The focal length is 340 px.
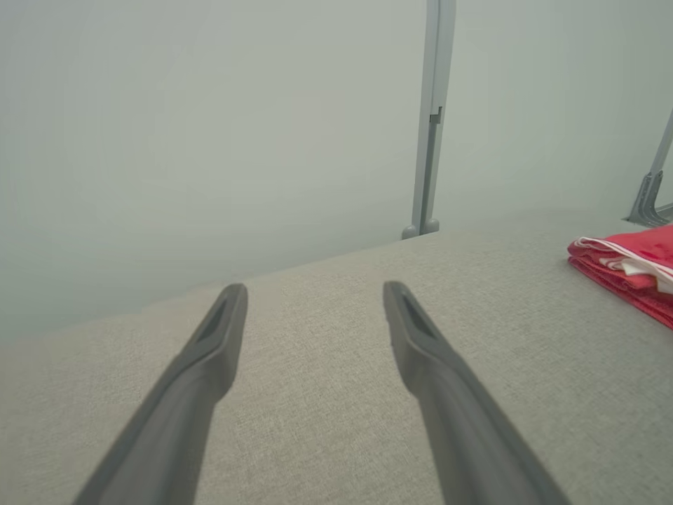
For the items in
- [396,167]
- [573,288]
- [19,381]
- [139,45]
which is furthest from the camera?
[396,167]

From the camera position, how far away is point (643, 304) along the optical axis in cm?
32.2

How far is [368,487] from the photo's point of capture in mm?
184

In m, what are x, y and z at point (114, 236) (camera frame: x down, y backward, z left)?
(-0.029, -0.585, 0.390)

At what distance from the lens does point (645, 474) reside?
0.622 feet

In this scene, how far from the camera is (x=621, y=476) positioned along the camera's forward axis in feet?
0.620

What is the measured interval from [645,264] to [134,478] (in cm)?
41.9

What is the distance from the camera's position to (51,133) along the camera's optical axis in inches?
19.51

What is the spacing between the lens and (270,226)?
2.310 ft

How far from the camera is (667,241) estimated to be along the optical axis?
34.0 cm

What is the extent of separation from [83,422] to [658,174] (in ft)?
5.493

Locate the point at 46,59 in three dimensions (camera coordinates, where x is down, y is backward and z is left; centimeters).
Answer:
(-27.4, -46.1, 40.8)

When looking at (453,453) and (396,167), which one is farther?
(396,167)

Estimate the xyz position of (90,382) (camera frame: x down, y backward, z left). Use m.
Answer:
(0.105, -0.261, 0.200)

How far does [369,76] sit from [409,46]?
10.1cm

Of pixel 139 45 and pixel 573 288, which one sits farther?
pixel 139 45

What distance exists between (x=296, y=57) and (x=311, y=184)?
0.226 metres

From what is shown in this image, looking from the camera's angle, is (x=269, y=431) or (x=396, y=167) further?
(x=396, y=167)

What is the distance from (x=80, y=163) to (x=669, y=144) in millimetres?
1680

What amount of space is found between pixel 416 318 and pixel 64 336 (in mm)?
389

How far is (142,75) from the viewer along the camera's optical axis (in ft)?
1.700

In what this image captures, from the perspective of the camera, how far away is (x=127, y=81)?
512mm

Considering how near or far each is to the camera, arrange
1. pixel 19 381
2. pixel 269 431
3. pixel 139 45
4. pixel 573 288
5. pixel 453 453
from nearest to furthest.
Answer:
pixel 453 453 < pixel 269 431 < pixel 19 381 < pixel 573 288 < pixel 139 45
